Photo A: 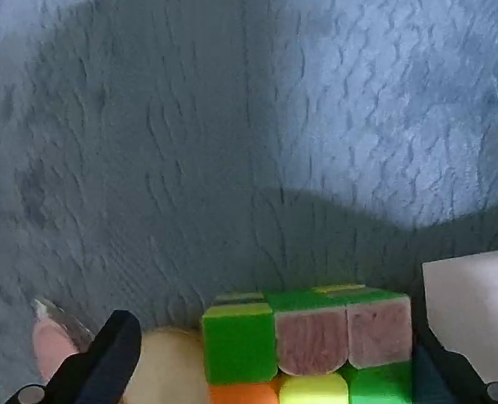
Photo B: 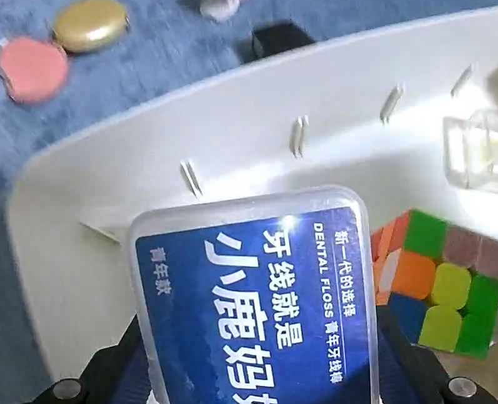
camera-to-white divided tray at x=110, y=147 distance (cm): 13.1
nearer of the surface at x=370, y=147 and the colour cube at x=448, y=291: colour cube at x=448, y=291
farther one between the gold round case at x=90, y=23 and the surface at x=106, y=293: gold round case at x=90, y=23
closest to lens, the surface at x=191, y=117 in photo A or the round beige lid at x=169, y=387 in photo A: round beige lid at x=169, y=387 in photo A
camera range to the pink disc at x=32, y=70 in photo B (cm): 21.2
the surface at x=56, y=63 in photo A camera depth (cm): 17.6
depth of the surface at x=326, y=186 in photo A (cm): 13.7
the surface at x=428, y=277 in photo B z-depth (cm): 13.6
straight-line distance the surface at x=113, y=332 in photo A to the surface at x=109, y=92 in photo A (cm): 11.3
